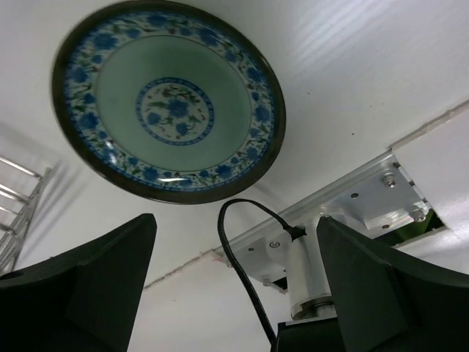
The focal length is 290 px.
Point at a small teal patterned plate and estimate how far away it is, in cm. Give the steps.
Location: (168, 100)
Edges: (60, 48), (275, 156)
Size in pixels = sqrt((275 - 60)^2 + (156 - 48)^2) = 241 px
Actual size ≈ 14.4 cm
Distance = focal length * actual size / size in pixels = 290 * 14.4 / 241 = 17.3 cm
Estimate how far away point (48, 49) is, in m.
0.171
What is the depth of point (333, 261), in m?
0.124
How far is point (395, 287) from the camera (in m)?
0.075
